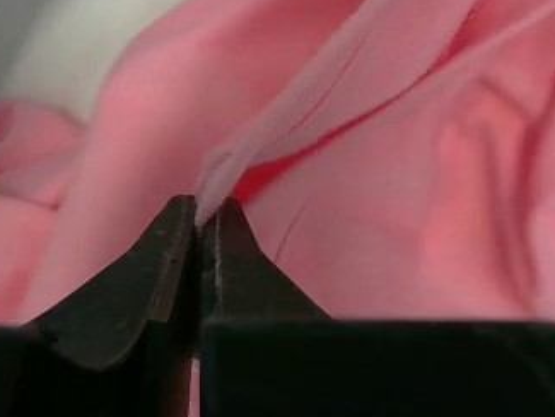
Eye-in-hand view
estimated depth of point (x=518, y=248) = 196 mm
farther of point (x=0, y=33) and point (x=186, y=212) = point (x=0, y=33)
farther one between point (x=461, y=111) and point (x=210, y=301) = point (x=461, y=111)
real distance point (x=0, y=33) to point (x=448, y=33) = 140 mm
